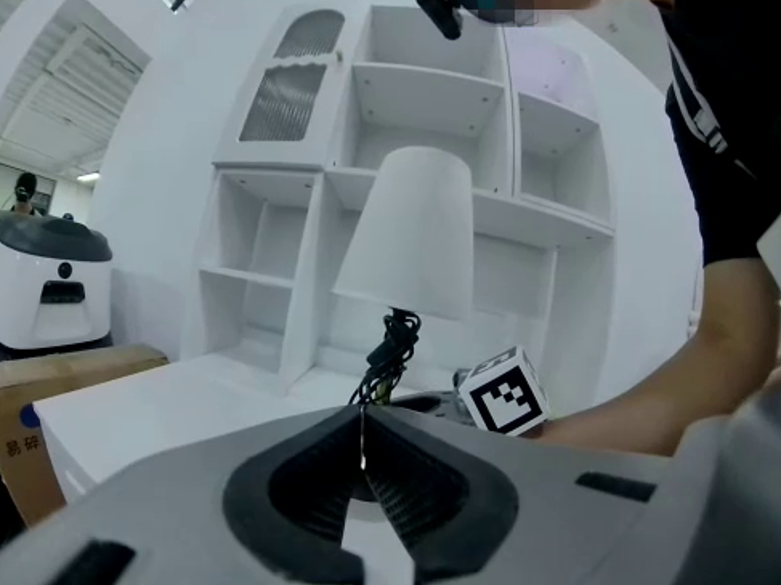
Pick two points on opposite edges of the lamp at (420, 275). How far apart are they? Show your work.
True span: about 13.3 cm
Edge pixels: (339, 275), (472, 275)
Apparent span = 472 - 339 = 133 px
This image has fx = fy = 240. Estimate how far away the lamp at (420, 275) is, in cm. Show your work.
Depth = focal length * true span / apparent span = 240 * 13.3 / 133 = 24.0 cm
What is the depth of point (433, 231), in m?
0.219
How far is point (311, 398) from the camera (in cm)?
51.8
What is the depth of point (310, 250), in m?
0.502
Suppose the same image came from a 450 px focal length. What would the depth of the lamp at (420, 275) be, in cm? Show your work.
Depth = focal length * true span / apparent span = 450 * 13.3 / 133 = 45.0 cm
